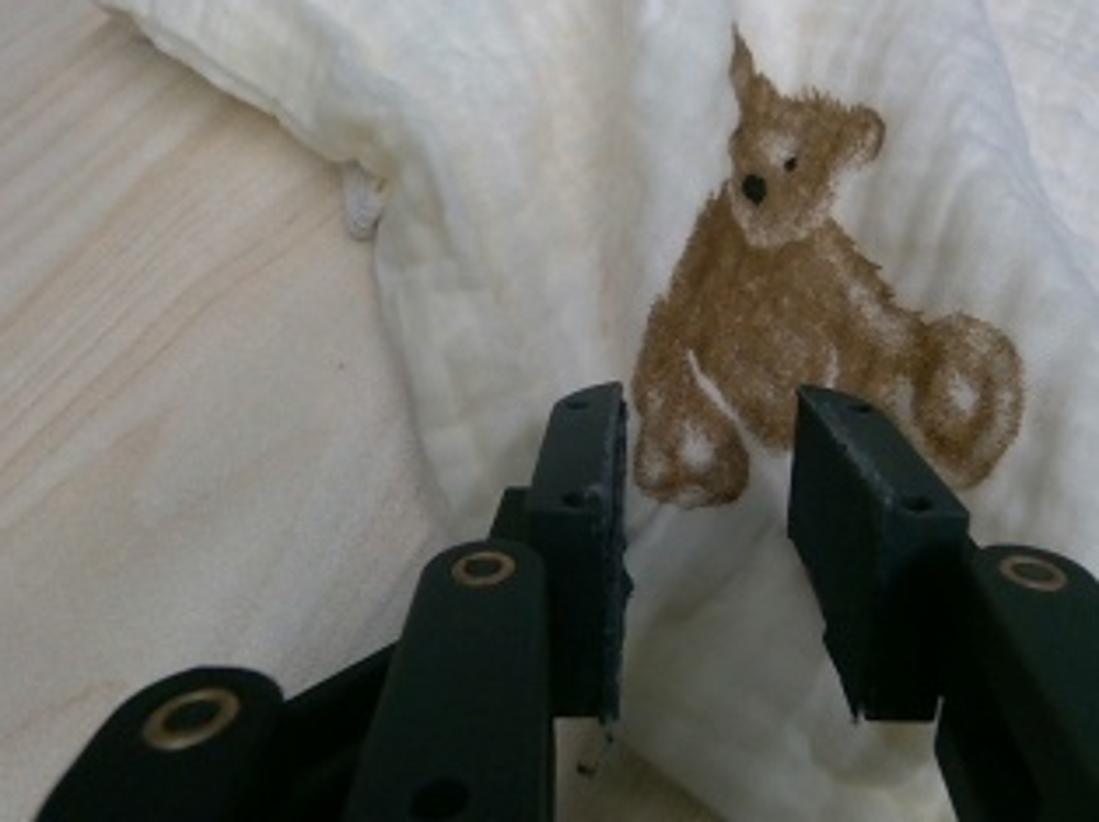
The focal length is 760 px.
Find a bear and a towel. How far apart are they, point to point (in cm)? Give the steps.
Bear: pixel (782, 316), depth ~ 10.4 cm
Towel: pixel (974, 201), depth ~ 11.5 cm
Difference across the image ~ 3.7 cm
Depth difference = 11.5 - 10.4 = 1.1 cm
Distance = sqrt(difference across the image**2 + depth difference**2) = sqrt(3.7**2 + 1.1**2) = 3.9 cm
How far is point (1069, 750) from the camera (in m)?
0.051
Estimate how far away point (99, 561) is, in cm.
10.8
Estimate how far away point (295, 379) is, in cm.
11.8
